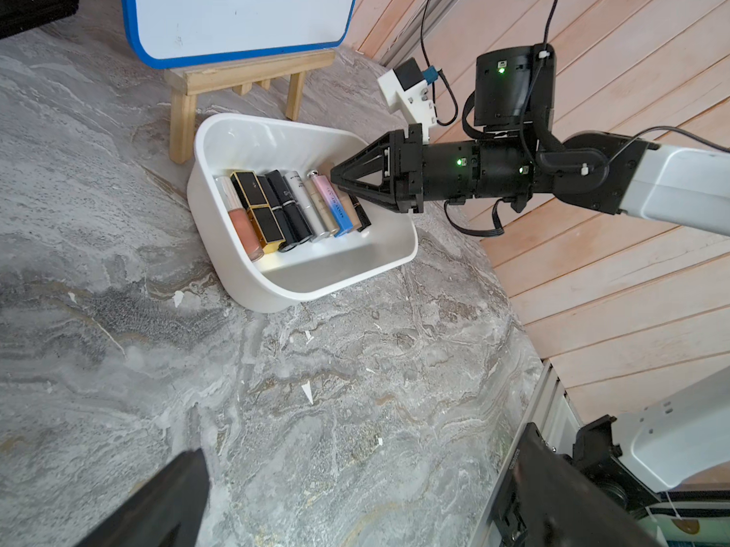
(1) What is the fingertip distance to the lipsticks at (x=291, y=205) in millimeters? No need to be exact. Don't use digits.
Solution: Two hundred seventy-two millimetres.
